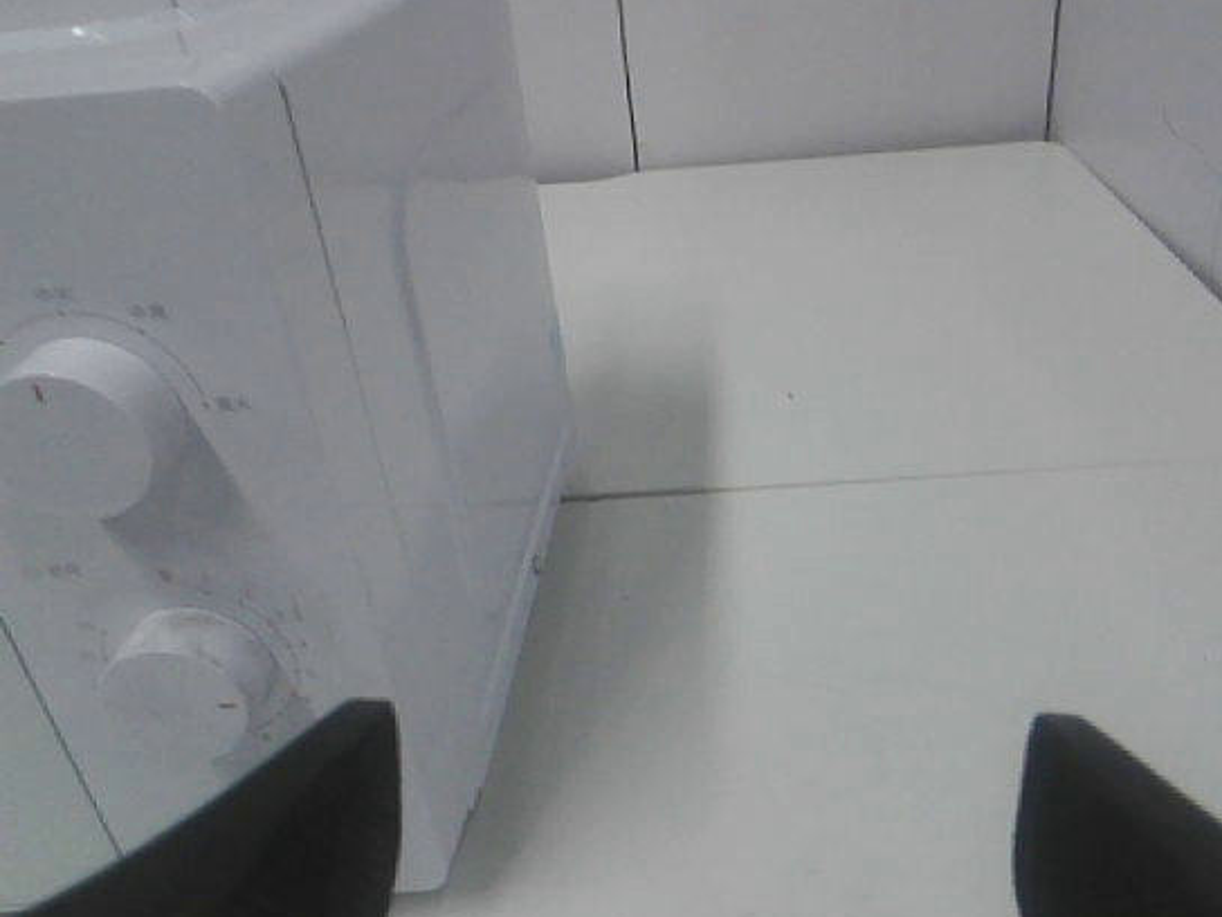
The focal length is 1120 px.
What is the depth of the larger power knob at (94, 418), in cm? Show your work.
Real size ≈ 3.9 cm
Opposite edges: (94, 340), (94, 518)
Size in pixels = 518 − 340 = 178 px
Distance = focal length × real size ÷ size in pixels = 1120 × 3.9 ÷ 178 = 24.5 cm
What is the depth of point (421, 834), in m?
0.33
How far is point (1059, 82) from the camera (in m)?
0.98
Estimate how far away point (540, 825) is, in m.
0.37
